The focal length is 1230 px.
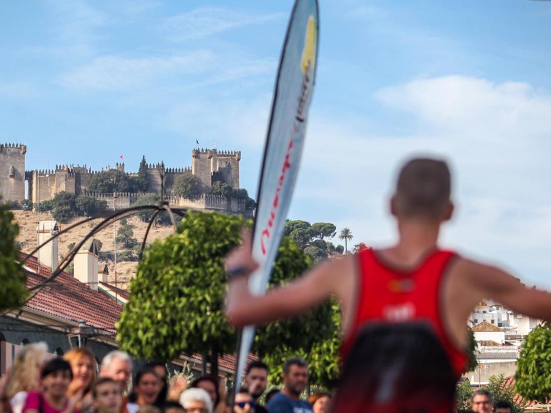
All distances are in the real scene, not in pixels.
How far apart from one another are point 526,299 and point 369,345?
1.48ft

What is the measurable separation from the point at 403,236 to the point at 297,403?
6446 mm

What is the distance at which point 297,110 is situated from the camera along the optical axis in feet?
26.2

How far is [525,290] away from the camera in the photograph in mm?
3409

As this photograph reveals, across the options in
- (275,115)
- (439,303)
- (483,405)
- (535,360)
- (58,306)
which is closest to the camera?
(439,303)

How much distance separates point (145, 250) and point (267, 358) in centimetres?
309

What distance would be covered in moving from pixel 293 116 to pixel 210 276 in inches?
284

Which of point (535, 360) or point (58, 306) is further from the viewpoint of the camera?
point (58, 306)

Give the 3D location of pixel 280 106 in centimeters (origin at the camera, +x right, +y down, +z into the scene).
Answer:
(3, -65, 793)

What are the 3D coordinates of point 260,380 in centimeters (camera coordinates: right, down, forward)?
(-13, 152, 1069)

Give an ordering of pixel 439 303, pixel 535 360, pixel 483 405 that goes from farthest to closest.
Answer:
pixel 535 360 > pixel 483 405 > pixel 439 303

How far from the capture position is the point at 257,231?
780 cm

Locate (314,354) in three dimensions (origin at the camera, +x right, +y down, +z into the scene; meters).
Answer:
(0.63, 2.40, 19.96)

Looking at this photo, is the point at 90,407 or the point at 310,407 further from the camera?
the point at 310,407

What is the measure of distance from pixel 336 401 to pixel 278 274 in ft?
38.9

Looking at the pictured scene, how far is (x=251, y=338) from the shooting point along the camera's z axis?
862cm

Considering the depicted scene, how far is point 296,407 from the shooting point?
964cm

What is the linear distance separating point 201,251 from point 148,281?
0.82m

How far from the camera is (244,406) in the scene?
1008 centimetres

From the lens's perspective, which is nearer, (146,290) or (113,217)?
(146,290)

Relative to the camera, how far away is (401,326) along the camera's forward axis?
11.1 feet

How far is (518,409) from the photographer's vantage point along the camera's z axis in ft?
192

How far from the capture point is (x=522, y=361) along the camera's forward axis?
24.9 meters
